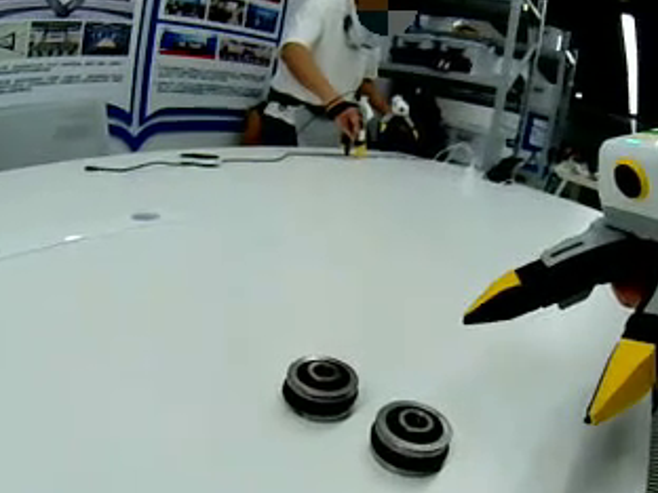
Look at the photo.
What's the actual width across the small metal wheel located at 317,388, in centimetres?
Something like 4 cm.
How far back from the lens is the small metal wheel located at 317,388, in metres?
I'd estimate 0.25 m.
